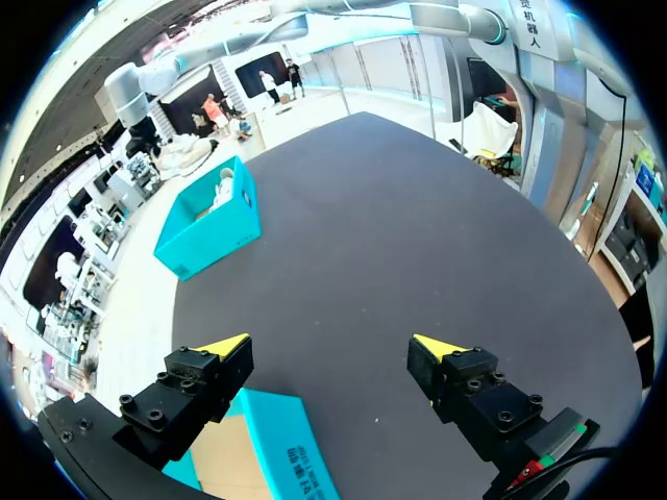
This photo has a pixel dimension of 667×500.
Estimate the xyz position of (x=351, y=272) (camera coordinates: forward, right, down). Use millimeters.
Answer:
(414, 38, 32)

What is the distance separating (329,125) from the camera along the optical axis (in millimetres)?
968

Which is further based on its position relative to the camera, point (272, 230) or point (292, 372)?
point (272, 230)

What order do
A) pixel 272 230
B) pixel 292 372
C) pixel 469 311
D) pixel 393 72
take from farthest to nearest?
pixel 393 72 → pixel 272 230 → pixel 292 372 → pixel 469 311

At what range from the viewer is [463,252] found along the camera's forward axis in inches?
14.30

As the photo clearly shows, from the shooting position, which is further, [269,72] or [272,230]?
[269,72]

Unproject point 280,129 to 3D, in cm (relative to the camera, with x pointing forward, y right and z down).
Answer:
(393.4, -104.0, -258.7)

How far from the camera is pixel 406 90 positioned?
3.09 m

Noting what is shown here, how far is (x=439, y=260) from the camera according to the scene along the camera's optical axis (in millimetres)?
370

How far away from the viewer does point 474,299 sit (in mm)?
305

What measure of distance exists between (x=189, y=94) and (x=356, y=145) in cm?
777.5

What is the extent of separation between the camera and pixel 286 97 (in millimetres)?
5657

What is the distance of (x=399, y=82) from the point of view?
10.190ft

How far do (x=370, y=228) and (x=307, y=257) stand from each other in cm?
14.8

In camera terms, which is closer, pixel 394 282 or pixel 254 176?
pixel 394 282

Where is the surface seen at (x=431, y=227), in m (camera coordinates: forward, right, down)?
(0.419, 0.207, -0.057)

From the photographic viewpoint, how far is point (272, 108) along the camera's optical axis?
6042 mm

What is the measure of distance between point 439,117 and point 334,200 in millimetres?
2937

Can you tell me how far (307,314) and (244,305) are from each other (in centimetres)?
15.5

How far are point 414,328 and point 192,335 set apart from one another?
1.596 ft

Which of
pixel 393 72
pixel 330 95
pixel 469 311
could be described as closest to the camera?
pixel 469 311

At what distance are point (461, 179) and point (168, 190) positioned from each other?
6381 mm

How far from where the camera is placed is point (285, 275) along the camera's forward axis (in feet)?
1.51
